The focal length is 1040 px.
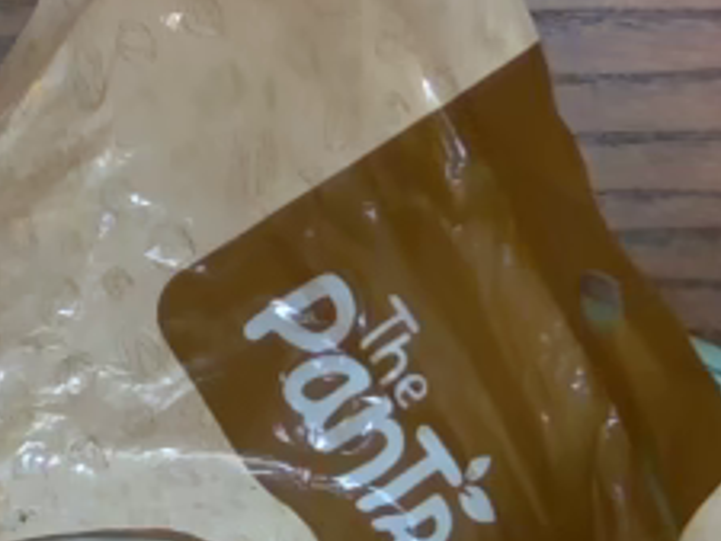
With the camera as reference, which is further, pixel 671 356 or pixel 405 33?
pixel 671 356

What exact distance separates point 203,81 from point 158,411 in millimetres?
40

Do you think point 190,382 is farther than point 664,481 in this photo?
No

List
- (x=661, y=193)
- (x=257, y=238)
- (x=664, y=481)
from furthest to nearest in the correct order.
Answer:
(x=661, y=193) → (x=664, y=481) → (x=257, y=238)

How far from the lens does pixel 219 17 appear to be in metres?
0.122

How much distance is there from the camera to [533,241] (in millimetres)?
139

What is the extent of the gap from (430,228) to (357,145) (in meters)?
0.014

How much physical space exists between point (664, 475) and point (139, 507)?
0.072m

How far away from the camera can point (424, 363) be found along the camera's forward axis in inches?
5.14

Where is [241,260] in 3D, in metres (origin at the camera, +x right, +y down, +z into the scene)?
(-0.014, -0.001, 0.123)

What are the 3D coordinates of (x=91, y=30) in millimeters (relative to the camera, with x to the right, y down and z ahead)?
(-32, -28, 121)

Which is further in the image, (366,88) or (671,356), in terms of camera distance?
(671,356)

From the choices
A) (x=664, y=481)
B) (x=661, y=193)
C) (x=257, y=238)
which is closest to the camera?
(x=257, y=238)

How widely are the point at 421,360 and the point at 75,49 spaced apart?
0.183ft

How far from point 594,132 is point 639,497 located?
65 mm

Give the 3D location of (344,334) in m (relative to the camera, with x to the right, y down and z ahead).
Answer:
(-0.002, 0.008, 0.127)

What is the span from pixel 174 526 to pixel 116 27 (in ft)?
0.213

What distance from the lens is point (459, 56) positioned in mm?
134

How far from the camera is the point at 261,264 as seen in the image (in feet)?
0.407

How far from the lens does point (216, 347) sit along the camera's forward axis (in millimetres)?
124

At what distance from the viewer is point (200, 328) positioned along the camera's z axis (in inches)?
4.87

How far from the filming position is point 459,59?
13.4 cm

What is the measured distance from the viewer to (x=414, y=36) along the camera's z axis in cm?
13.1
